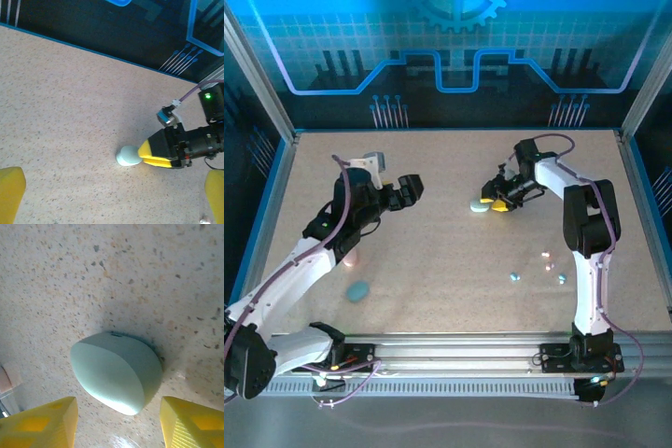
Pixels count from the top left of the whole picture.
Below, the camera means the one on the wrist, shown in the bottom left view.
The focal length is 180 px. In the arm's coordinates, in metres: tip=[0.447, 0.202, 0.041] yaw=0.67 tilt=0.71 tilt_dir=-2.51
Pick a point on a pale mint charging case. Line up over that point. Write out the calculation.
Pale mint charging case: pixel (115, 378)
Spot straight below the gripper: (123, 401)
Error right in the image: about -0.004 m
Error up in the image: about 0.013 m
Image right, in the arm's axes = (cos(yaw), sin(yaw)) = (cos(0.67), sin(0.67)) = (0.784, 0.621)
Image up, in the arm's axes = (-sin(yaw), cos(yaw)) = (-0.621, 0.784)
Move = error right * image right + error up * image up = -0.004 * (0.784, 0.621) + 0.013 * (-0.621, 0.784) = (-0.011, 0.008) m
Goal = tip + move = (0.447, 0.202) + (-0.011, 0.008) = (0.436, 0.210) m
Length of the move = sqrt((-0.011)^2 + 0.008^2) = 0.014 m
Lined up before the move (within 0.02 m)? 0.014 < 0.02, so yes
